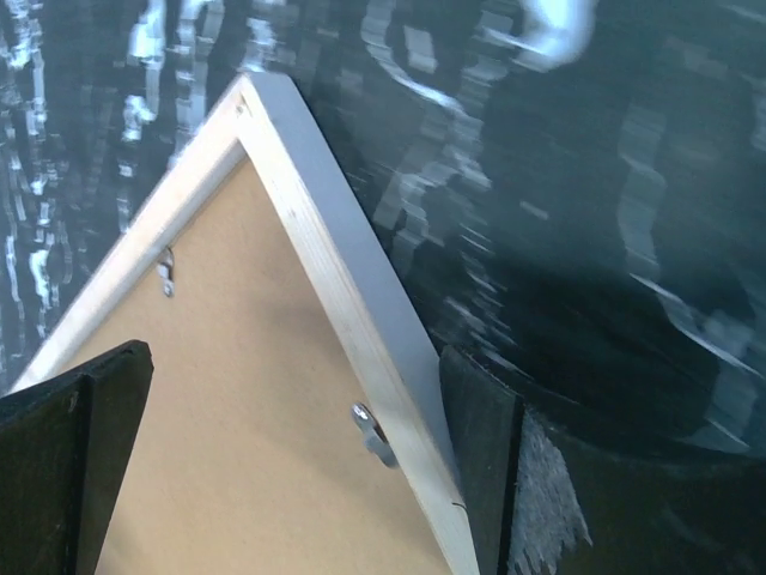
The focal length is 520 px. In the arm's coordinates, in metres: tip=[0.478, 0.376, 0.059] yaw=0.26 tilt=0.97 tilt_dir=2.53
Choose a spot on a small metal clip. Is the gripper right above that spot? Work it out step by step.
Small metal clip: at (164, 266)
Spot straight below the gripper: (363, 331)
Error right in the picture ≈ -0.109 m
Error up in the picture ≈ 0.013 m
Picture right, in the arm's axes = (cos(yaw), sin(yaw)) = (cos(0.26), sin(0.26)) = (0.966, 0.257)
Picture up, in the arm's axes = (-sin(yaw), cos(yaw)) = (-0.257, 0.966)
Move = error right · picture right + error up · picture up = -0.109 · (0.966, 0.257) + 0.013 · (-0.257, 0.966) = (-0.109, -0.015) m
Goal = tip + move = (0.478, 0.376) + (-0.109, -0.015) = (0.369, 0.361) m
Distance to move = √((-0.109)² + (-0.015)²) = 0.110 m
Lined up (within 0.02 m)? 0.110 ≥ 0.02, so no
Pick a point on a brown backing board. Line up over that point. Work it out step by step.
Brown backing board: at (260, 494)
Spot straight below the gripper: (363, 331)
Error right in the picture ≈ -0.057 m
Error up in the picture ≈ -0.084 m
Picture right, in the arm's axes = (cos(yaw), sin(yaw)) = (cos(0.26), sin(0.26)) = (0.966, 0.257)
Picture up, in the arm's axes = (-sin(yaw), cos(yaw)) = (-0.257, 0.966)
Move = error right · picture right + error up · picture up = -0.057 · (0.966, 0.257) + (-0.084) · (-0.257, 0.966) = (-0.033, -0.096) m
Goal = tip + move = (0.478, 0.376) + (-0.033, -0.096) = (0.445, 0.280) m
Distance to move = √((-0.033)² + (-0.096)²) = 0.102 m
Lined up to begin with (within 0.02 m)? 0.102 ≥ 0.02, so no
